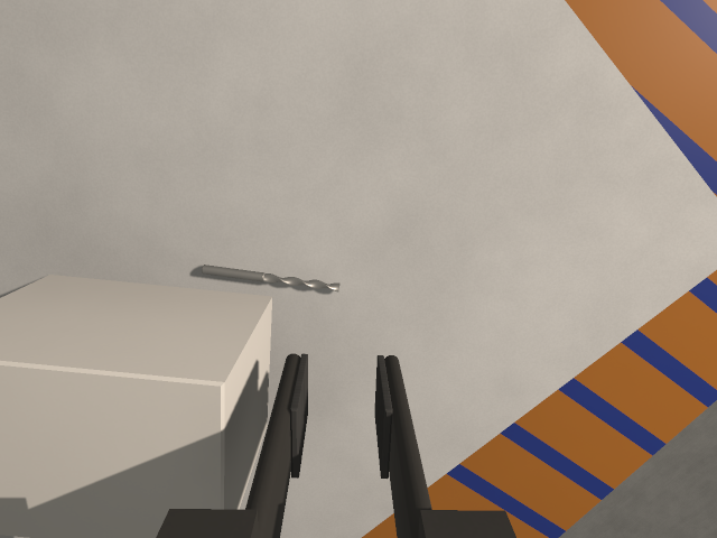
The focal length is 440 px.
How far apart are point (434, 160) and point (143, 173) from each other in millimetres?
101

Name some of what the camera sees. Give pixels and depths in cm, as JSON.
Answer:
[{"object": "box", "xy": [127, 404], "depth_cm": 11.3}]

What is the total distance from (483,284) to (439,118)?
62 mm

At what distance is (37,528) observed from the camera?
12.7cm

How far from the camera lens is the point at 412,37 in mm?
140

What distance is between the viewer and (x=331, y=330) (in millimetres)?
172

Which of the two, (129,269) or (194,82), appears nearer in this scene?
(194,82)

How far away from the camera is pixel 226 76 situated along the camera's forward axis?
145 millimetres

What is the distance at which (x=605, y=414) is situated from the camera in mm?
183

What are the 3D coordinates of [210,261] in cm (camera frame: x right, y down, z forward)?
(-5.5, -0.3, 16.5)

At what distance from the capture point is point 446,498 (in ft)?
0.649

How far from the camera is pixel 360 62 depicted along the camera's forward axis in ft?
0.468

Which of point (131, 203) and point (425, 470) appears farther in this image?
point (425, 470)

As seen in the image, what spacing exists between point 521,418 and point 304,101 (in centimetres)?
15.0

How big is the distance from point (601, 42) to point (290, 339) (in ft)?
0.483

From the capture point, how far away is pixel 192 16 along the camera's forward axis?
140 millimetres

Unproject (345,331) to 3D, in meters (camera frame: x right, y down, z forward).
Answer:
(-0.005, 0.024, 0.172)
